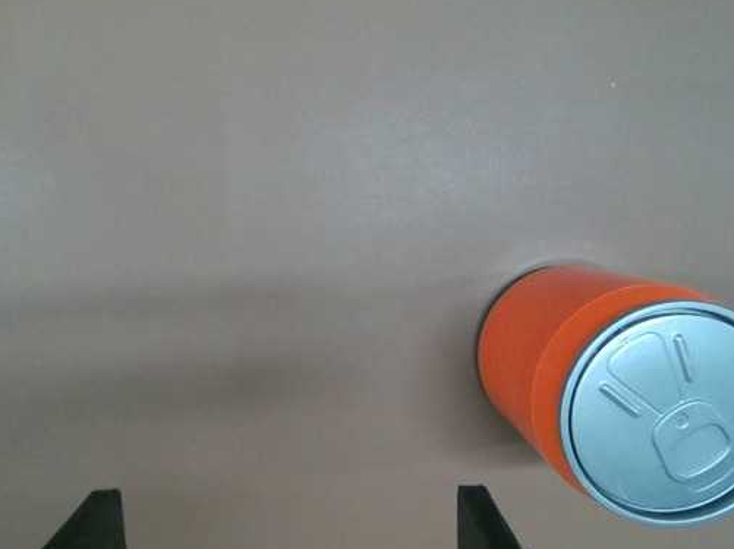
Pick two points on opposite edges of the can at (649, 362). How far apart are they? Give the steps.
Physical size ≈ 16.5 cm
Edge pixels: (577, 488), (692, 289)
Size in the image = √((692 - 577)² + (488 - 289)²) = 230 px
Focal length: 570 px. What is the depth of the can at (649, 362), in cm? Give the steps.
Distance from the camera = focal length × physical size / size in the image = 570 × 16.5 / 230 = 40.9 cm
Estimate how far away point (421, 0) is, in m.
0.557
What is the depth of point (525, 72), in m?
0.565
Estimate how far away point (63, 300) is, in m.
0.601
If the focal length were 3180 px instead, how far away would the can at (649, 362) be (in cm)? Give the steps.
Distance from the camera = focal length × physical size / size in the image = 3180 × 16.5 / 230 = 228.1 cm
